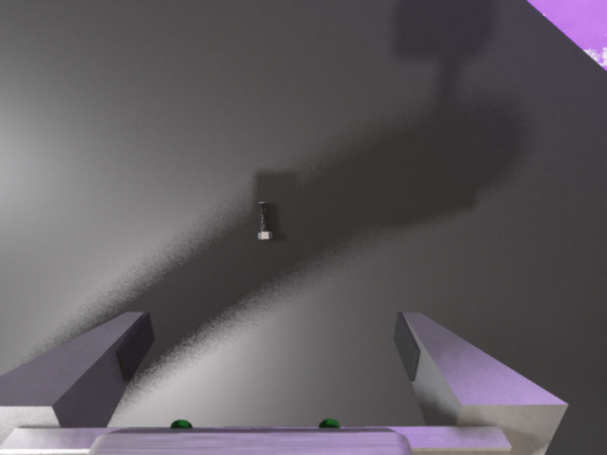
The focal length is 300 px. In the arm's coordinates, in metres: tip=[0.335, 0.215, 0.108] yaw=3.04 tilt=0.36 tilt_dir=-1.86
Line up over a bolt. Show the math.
Bolt: at (264, 223)
Where the gripper would land: (276, 272)
Error right in the image ≈ -0.009 m
Error up in the image ≈ 0.037 m
Image right, in the arm's axes = (cos(yaw), sin(yaw)) = (cos(3.04), sin(3.04)) = (-0.995, 0.101)
Image up, in the arm's axes = (-sin(yaw), cos(yaw)) = (-0.101, -0.995)
Move = error right * image right + error up * image up = -0.009 * (-0.995, 0.101) + 0.037 * (-0.101, -0.995) = (0.005, -0.038) m
Goal = tip + move = (0.335, 0.215) + (0.005, -0.038) = (0.340, 0.177) m
Length of the move = sqrt(0.005^2 + (-0.038)^2) = 0.038 m
Lined up before the move (within 0.02 m)? 0.038 >= 0.02, so no
